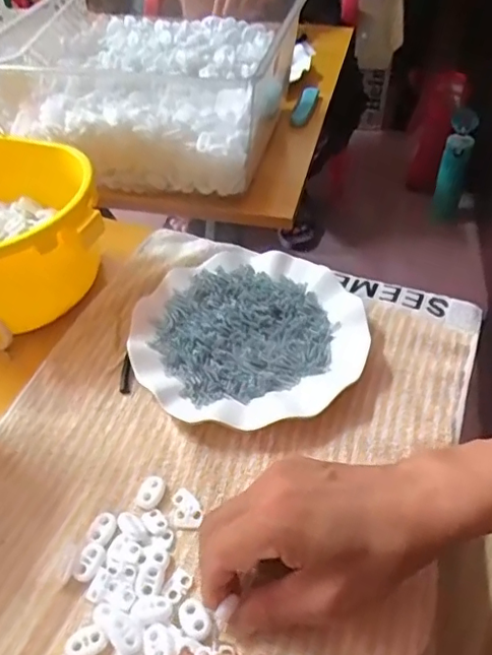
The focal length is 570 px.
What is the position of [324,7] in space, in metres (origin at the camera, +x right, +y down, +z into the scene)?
(0.167, -0.678, 1.228)

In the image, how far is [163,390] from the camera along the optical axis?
1.341ft

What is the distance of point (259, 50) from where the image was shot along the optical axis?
28.02 inches

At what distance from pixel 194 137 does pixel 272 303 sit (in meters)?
0.20

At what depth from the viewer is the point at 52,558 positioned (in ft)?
1.14

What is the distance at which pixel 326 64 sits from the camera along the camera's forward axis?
0.91 meters

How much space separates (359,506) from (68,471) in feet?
0.69

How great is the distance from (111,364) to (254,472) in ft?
0.50

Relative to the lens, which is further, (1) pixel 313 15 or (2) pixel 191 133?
(1) pixel 313 15

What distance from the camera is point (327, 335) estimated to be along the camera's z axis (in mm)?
457

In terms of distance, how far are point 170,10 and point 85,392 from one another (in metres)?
1.04

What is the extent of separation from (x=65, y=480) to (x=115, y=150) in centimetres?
35.5

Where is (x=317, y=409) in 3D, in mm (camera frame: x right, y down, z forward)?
(50, 58, 402)

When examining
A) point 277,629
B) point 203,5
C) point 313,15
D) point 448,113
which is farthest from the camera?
point 448,113

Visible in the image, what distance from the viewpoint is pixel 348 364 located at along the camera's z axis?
0.43 m

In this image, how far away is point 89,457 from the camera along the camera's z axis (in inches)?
15.69

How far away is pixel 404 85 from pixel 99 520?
58.26 inches

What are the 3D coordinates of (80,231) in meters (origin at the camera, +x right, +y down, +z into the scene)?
(-0.124, -0.072, 0.432)

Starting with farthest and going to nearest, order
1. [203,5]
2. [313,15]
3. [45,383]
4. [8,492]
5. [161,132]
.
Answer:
[313,15]
[203,5]
[161,132]
[45,383]
[8,492]

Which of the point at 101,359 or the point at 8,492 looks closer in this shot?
the point at 8,492

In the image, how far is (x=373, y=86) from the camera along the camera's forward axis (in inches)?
66.43

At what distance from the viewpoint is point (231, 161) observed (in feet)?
1.87
